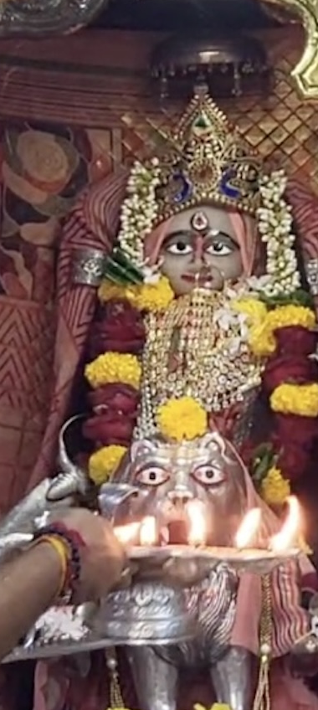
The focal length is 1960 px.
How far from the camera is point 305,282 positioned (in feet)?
11.6

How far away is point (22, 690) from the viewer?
11.2ft

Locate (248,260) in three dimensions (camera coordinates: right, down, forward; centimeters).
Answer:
(16, -17, 358)

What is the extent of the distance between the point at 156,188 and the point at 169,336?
0.91 feet

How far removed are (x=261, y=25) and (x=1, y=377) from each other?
2.55 ft

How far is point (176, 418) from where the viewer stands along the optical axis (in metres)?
3.46

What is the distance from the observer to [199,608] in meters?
3.32

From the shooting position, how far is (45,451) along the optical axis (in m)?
3.45

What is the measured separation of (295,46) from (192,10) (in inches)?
7.7

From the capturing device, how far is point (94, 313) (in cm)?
354

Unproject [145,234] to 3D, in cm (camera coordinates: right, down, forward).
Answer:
(-3, -22, 357)

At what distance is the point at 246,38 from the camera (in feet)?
11.4

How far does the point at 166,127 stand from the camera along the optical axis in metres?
3.59

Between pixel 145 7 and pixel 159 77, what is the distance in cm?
13

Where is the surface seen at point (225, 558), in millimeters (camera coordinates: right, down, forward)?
(102, 312, 2994)

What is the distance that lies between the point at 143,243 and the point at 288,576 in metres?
0.67

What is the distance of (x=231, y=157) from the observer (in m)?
3.57

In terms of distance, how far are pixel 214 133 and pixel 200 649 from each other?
93 centimetres
